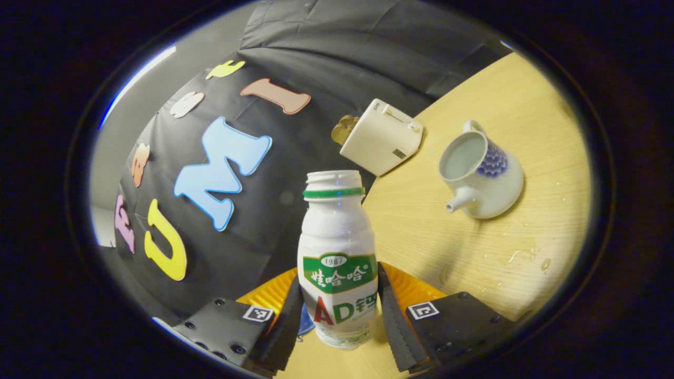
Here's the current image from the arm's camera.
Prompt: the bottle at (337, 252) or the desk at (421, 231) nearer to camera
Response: the bottle

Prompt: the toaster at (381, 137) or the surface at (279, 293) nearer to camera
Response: the surface at (279, 293)

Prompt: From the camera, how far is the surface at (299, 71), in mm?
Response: ~610 mm

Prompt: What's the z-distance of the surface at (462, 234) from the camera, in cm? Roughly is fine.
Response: ~18 cm

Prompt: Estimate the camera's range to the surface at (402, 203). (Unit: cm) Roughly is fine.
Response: ~39 cm

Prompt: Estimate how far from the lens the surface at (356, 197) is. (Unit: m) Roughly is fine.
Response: ~0.10 m

